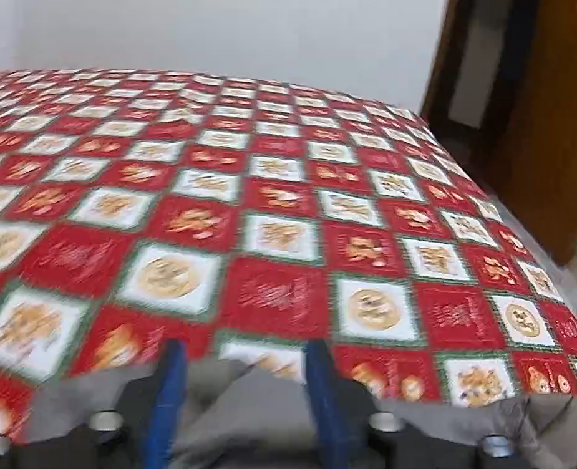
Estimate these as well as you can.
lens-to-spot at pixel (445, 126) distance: 3.5 m
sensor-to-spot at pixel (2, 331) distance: 0.2 m
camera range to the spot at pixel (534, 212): 2.0 m
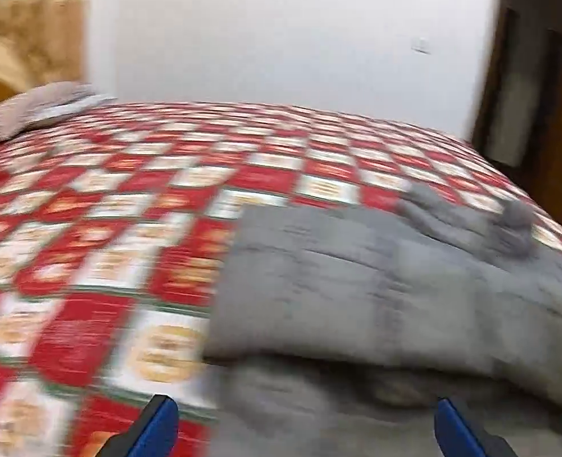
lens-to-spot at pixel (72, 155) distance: 0.6 m
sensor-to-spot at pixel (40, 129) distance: 1.0 m
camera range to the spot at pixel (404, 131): 1.1 m
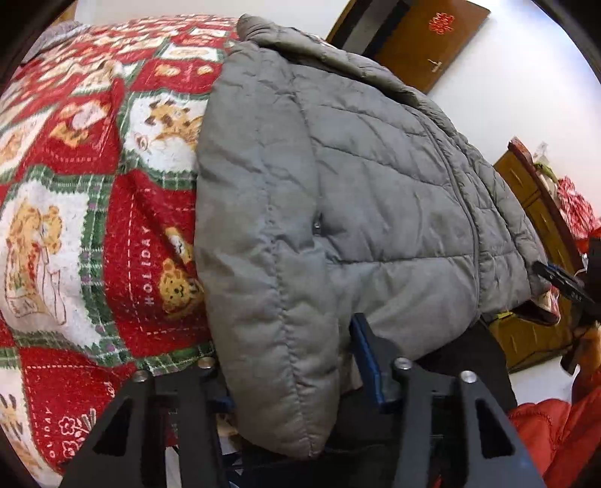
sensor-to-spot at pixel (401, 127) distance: 0.2 m
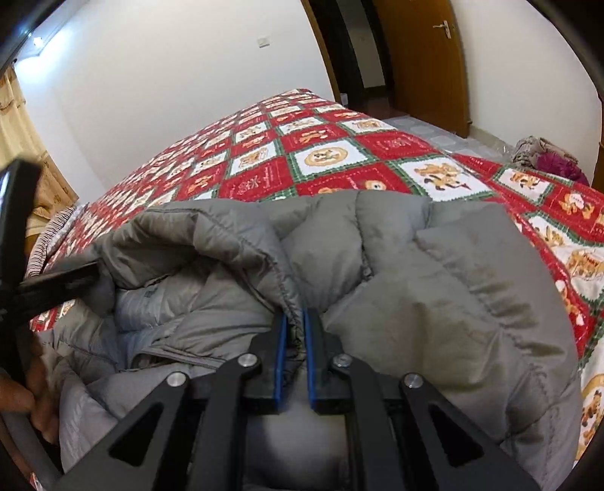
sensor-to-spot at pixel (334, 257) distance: 0.1 m
